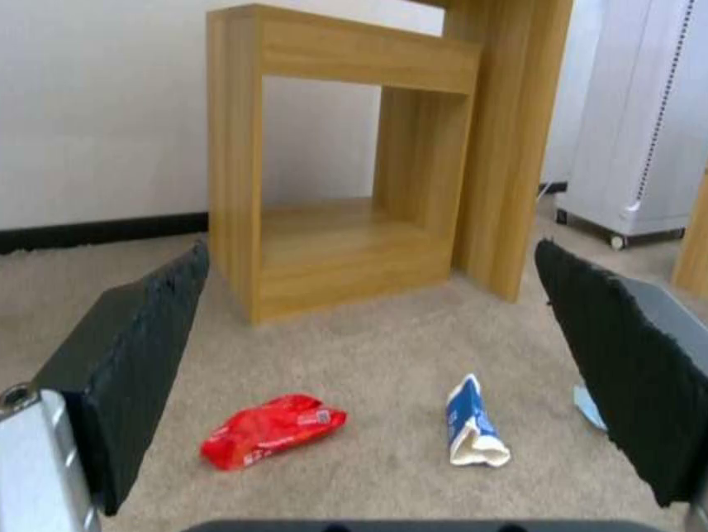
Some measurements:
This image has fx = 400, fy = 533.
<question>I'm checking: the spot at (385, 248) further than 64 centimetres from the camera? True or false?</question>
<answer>True</answer>
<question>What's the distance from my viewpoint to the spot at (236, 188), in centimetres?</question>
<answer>86.7 centimetres</answer>
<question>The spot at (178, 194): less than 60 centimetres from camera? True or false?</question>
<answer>False</answer>
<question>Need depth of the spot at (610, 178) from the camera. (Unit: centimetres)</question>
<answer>153.0 centimetres</answer>
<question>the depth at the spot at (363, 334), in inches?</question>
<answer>34.4 inches</answer>
